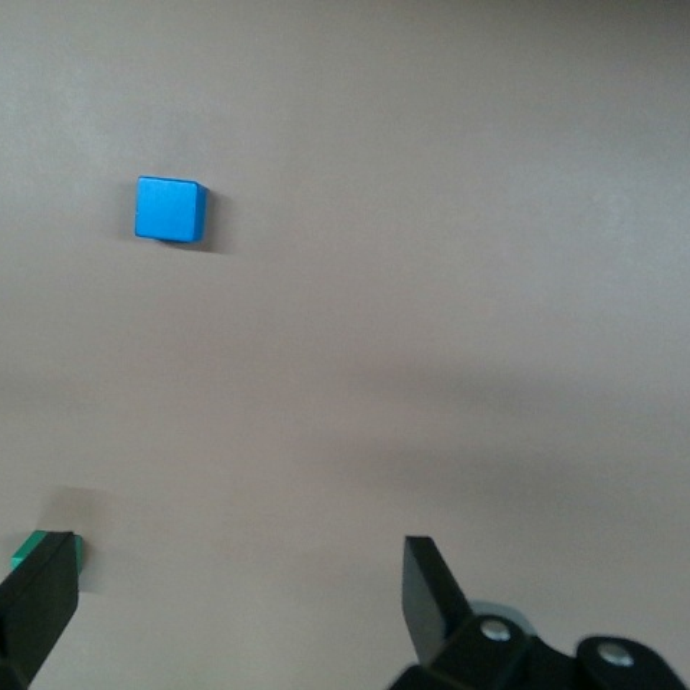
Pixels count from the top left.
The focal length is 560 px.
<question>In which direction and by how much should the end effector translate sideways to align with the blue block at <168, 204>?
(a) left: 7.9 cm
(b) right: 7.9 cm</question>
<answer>(a)</answer>
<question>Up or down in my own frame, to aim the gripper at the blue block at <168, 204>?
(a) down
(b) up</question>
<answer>(b)</answer>
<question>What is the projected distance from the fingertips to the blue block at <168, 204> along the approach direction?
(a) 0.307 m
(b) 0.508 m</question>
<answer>(a)</answer>
